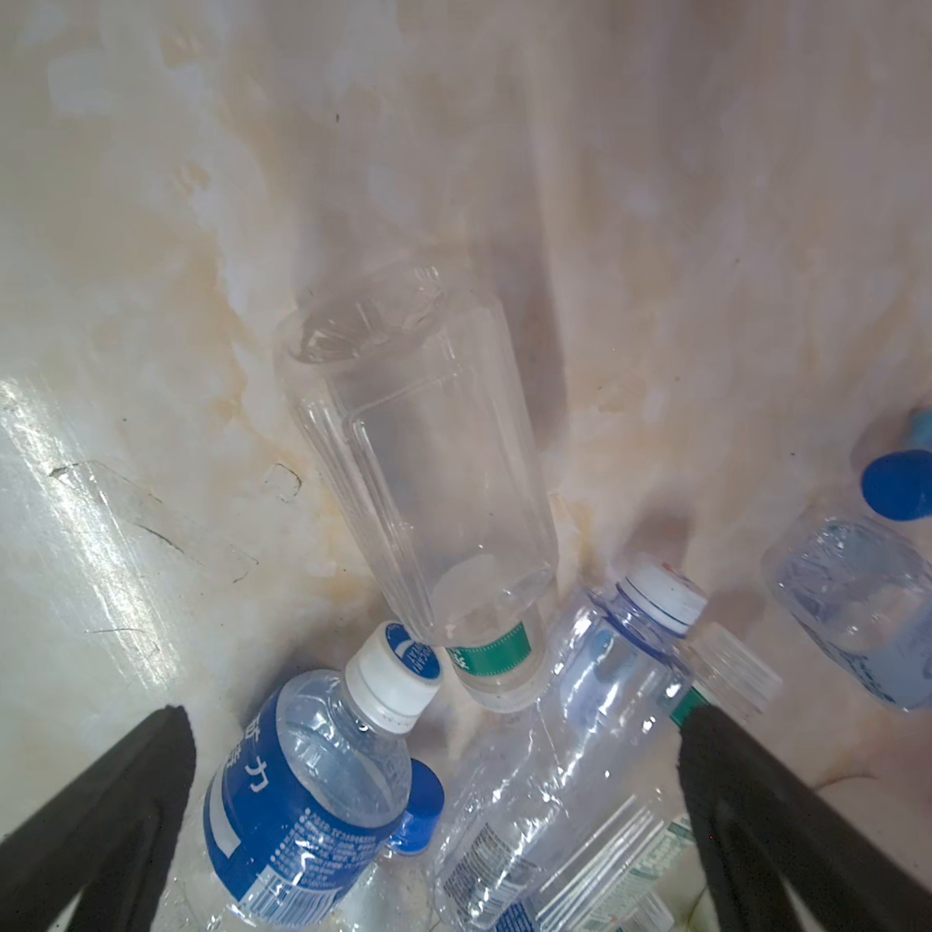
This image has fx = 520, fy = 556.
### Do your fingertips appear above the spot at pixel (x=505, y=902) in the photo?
yes

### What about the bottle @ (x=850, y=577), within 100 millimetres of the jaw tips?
no

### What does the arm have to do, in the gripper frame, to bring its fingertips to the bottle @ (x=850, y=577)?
right: 208 millimetres, down: 82 millimetres, forward: 137 millimetres

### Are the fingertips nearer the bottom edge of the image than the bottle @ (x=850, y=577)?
yes

